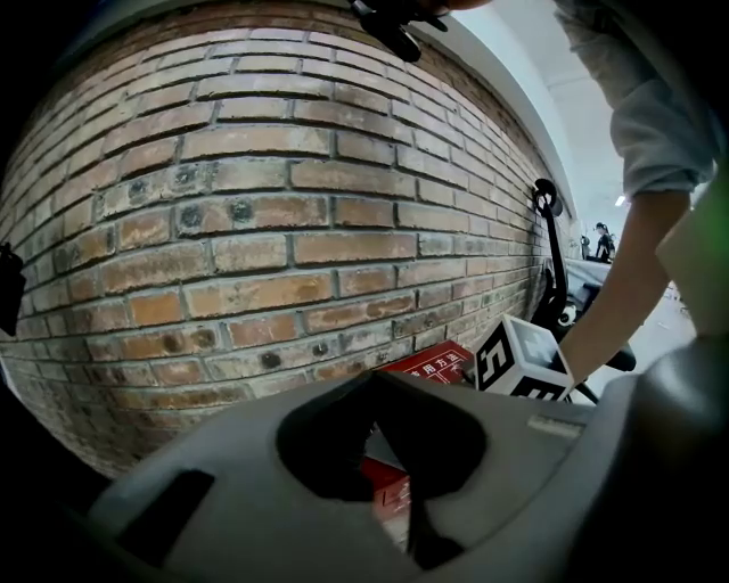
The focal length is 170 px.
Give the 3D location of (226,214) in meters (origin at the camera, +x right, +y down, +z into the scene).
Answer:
(-0.198, -0.105, 0.191)

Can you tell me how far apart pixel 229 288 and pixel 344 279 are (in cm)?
18.1

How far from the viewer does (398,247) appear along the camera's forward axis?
0.324 metres

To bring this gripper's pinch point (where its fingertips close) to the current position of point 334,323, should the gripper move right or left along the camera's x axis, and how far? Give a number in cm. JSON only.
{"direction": "left", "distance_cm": 6.7}

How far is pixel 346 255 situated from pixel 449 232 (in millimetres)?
261

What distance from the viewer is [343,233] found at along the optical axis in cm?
27.3

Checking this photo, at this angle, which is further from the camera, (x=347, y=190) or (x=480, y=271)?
(x=480, y=271)

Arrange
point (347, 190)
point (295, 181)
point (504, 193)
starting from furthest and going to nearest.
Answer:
point (504, 193)
point (347, 190)
point (295, 181)

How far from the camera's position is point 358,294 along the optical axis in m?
0.308

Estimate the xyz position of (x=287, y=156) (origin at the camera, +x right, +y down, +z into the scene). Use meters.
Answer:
(-0.120, -0.200, 0.207)

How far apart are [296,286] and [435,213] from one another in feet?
1.057

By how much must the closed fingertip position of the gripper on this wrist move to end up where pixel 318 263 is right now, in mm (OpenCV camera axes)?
(-86, -94, 155)

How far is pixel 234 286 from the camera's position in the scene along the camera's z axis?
0.709 ft

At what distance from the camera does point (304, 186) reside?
230 millimetres

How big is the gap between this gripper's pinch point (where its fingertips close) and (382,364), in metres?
0.289

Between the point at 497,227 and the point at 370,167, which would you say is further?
the point at 497,227

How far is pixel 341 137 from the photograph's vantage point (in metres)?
0.231

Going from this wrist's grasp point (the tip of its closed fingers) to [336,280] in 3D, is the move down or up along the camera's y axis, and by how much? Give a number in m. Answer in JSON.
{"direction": "up", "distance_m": 0.068}

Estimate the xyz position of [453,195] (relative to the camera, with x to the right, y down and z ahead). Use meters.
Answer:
(0.211, -0.230, 0.363)

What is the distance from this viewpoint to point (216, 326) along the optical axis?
0.698ft

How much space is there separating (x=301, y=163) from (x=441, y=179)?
11.89 inches

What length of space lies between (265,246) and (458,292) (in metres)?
0.456

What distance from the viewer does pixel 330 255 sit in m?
0.272

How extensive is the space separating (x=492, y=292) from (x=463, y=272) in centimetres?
22.3

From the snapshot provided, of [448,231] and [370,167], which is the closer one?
[370,167]

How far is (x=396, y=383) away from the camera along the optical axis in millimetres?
89

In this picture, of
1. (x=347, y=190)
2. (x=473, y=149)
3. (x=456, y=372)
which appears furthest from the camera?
(x=473, y=149)
